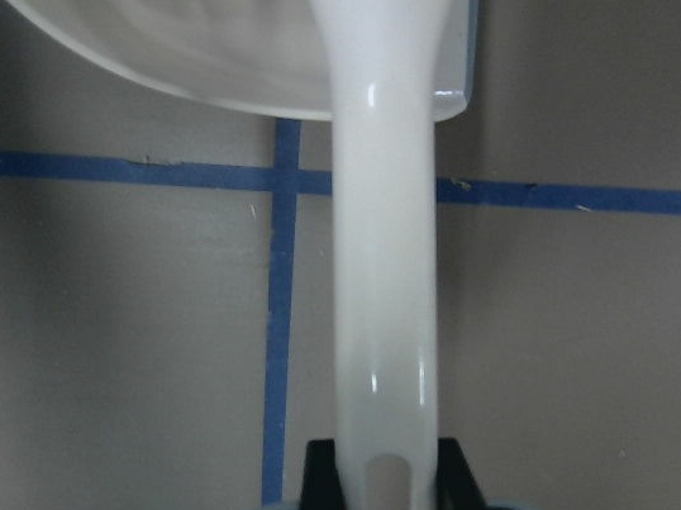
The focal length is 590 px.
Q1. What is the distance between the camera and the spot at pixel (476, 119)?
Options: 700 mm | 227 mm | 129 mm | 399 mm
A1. 227 mm

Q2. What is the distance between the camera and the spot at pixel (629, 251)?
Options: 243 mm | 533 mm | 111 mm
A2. 243 mm

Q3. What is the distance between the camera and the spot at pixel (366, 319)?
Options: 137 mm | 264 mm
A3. 137 mm

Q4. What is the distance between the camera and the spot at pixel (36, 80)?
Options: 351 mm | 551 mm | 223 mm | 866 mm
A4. 223 mm

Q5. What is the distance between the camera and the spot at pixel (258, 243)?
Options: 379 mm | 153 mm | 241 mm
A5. 241 mm

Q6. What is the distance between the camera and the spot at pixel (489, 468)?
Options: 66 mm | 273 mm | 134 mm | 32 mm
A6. 273 mm

